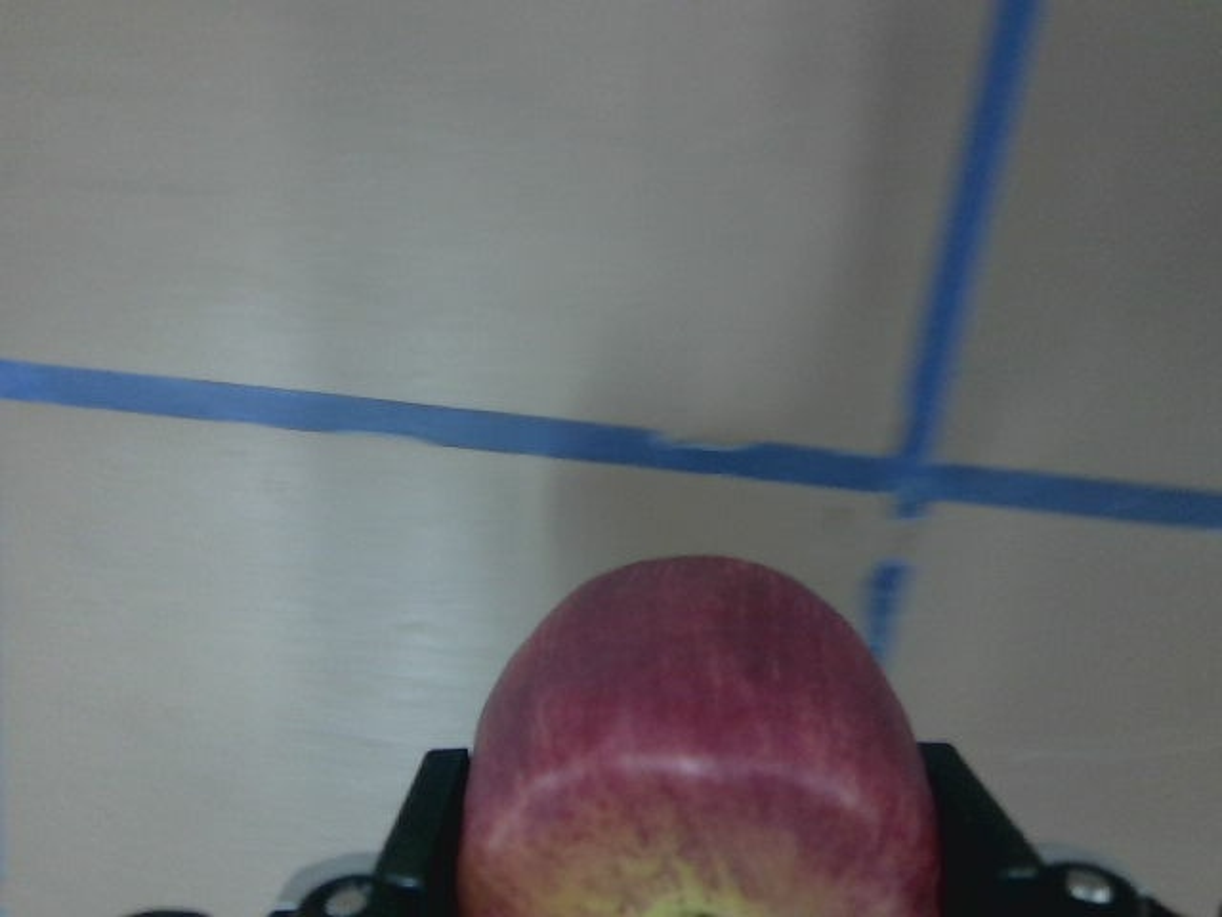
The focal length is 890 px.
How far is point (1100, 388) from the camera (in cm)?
22.4
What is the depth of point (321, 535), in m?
0.231
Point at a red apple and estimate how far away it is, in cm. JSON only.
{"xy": [697, 746], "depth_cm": 12.1}
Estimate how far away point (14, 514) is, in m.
0.230
